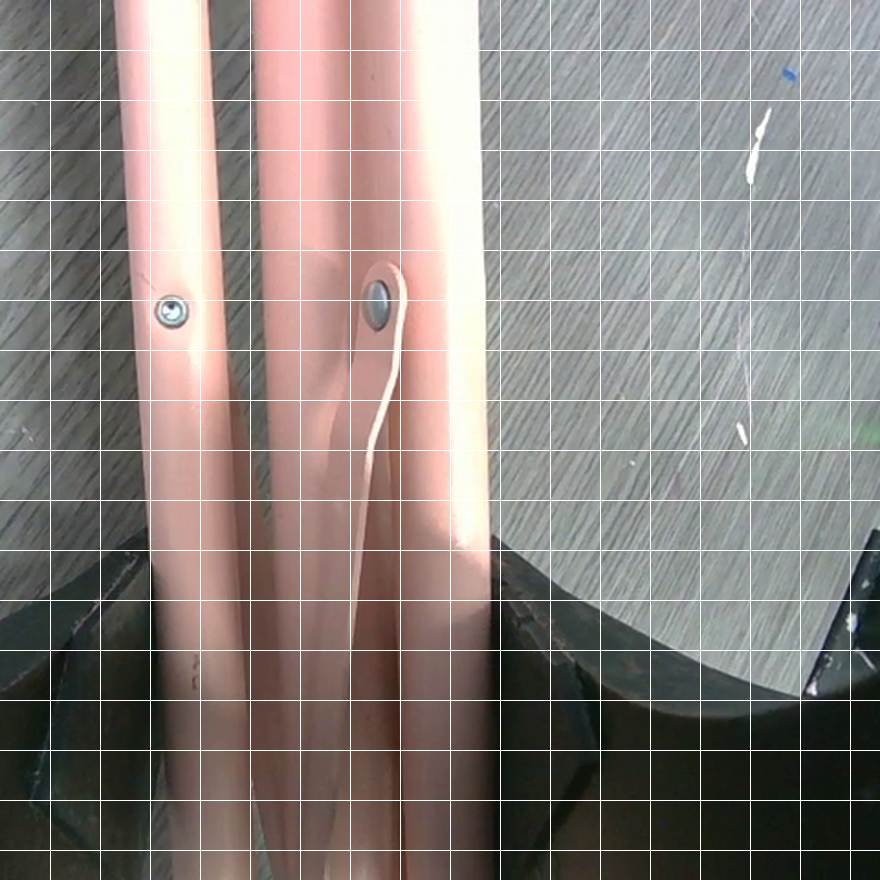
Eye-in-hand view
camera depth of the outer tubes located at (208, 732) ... 12 centimeters
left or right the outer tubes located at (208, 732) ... Left
